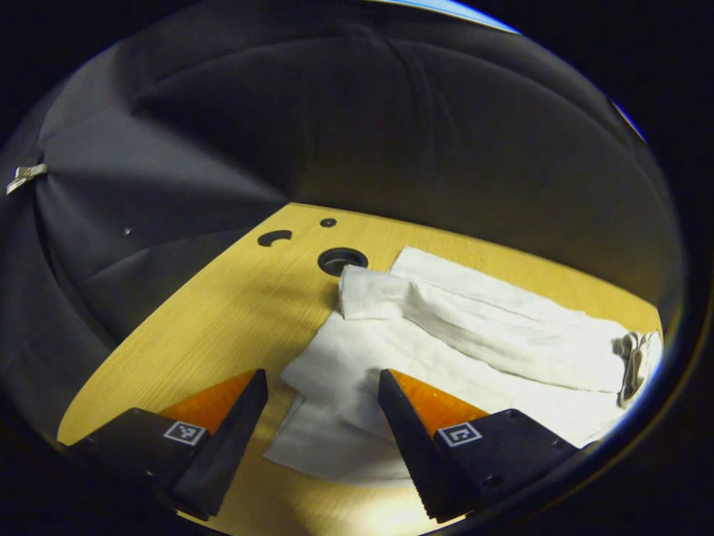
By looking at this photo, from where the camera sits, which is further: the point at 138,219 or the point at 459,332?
the point at 138,219

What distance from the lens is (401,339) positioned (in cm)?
17.3

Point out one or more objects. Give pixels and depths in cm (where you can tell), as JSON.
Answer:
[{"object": "wooden table", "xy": [222, 319], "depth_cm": 17.2}, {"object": "drawstring waist", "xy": [635, 357]}]

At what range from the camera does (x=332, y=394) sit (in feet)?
0.432

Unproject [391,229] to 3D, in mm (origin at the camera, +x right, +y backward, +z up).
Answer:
(49, -329, 61)

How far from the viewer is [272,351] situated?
15.6 cm

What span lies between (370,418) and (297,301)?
12.6 cm

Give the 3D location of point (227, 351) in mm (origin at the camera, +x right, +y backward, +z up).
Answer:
(-95, -148, -71)

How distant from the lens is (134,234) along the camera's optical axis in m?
0.307

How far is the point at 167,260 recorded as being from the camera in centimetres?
37.2

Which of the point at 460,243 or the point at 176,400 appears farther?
the point at 460,243

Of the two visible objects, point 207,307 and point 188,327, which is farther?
point 207,307

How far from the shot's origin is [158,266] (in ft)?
1.194

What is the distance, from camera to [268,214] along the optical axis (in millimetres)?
385

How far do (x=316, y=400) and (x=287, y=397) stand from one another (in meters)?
0.019

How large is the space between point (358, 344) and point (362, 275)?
6.3 cm

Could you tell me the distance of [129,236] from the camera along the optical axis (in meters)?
0.300

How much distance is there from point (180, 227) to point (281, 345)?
36.2 centimetres
